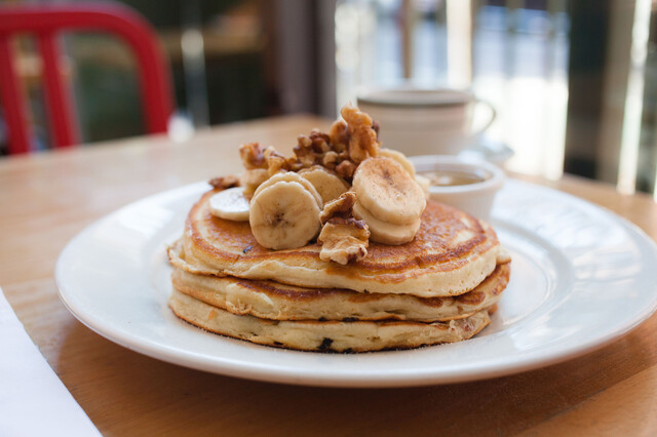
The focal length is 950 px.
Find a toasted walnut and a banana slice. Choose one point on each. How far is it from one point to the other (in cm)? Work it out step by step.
Toasted walnut: pixel (343, 231), depth ≈ 38.0 cm
Banana slice: pixel (388, 191), depth ≈ 40.2 cm
Difference across the image ≈ 2.6 cm
Depth difference = 40.2 − 38.0 = 2.2 cm
Distance = √(difference across the image² + depth difference²) = √(2.6² + 2.2²) = 3.4 cm
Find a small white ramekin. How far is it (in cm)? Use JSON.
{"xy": [466, 192], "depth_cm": 49.4}
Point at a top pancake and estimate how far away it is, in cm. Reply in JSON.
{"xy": [380, 271], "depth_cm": 37.3}
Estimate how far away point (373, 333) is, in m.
0.367
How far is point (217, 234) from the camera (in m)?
0.416
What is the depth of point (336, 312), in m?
0.371
